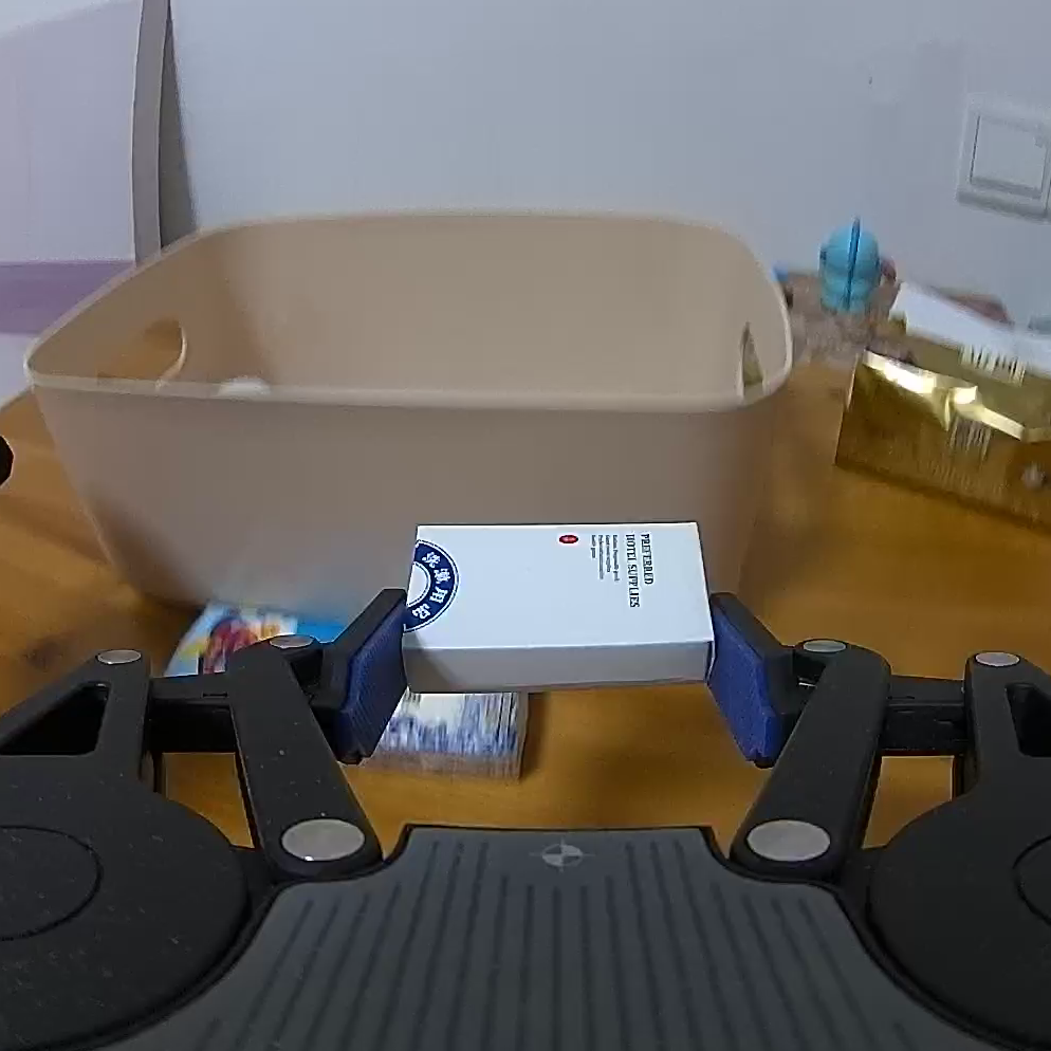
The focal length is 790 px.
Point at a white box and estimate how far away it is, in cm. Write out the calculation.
Location: (512, 608)
Opposite edges: (407, 609), (706, 603)
Size in the image = √((706 − 407)² + (609 − 603)²) = 299 px
True size ≈ 5.2 cm
Depth = focal length × true size ÷ size in the image = 790 × 5.2 ÷ 299 = 13.7 cm
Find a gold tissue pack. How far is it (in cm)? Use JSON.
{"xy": [976, 426], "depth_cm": 34.6}
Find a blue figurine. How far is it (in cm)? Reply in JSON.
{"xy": [846, 255], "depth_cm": 57.1}
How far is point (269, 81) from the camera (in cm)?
70.2
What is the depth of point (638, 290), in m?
0.406
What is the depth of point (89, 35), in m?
0.660
